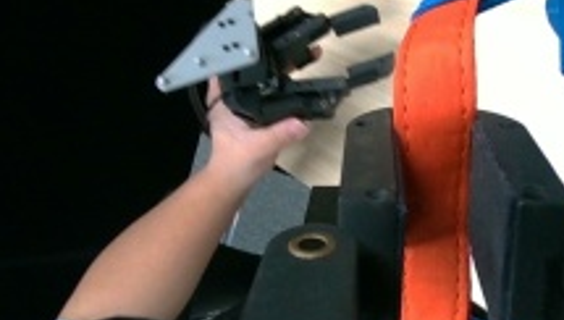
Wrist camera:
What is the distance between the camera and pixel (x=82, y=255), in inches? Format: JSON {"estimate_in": 62.6}
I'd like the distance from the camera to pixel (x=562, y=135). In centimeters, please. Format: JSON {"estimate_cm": 37.5}
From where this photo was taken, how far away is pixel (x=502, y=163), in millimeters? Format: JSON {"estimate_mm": 80}
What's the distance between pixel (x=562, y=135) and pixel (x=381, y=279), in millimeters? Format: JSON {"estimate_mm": 350}
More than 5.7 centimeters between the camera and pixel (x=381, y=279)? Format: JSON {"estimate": true}
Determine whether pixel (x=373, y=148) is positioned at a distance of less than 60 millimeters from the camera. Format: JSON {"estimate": false}
